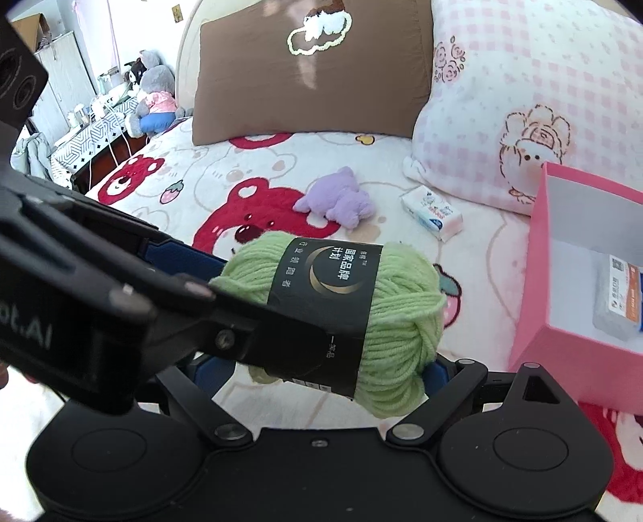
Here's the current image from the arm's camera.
How far is the spot at pixel (543, 394) from me, looking through this camera? (Unit: m) Round it. Digits only.
=> 0.07
What's the range from the camera to the spot at pixel (143, 248)? (Unit: m) Round it. Digits only.
=> 0.12
Tell me the distance between the camera and the spot at pixel (346, 281). (Unit: m) Round it. Digits only.
=> 0.11
